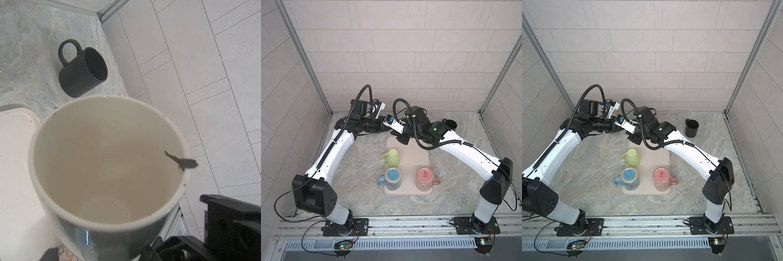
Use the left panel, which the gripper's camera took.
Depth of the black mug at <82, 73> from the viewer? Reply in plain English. The camera is 46.6 cm from the black mug at <82, 73>.
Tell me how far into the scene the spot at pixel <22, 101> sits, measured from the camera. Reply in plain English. 40.0 cm or so.
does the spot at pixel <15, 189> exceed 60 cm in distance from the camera No.
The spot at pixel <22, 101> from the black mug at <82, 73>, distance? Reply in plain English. Just about 14.7 cm.
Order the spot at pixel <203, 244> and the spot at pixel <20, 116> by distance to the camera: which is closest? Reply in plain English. That would be the spot at pixel <203, 244>.
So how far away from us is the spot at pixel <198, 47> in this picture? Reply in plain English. It's 71.2 cm away.
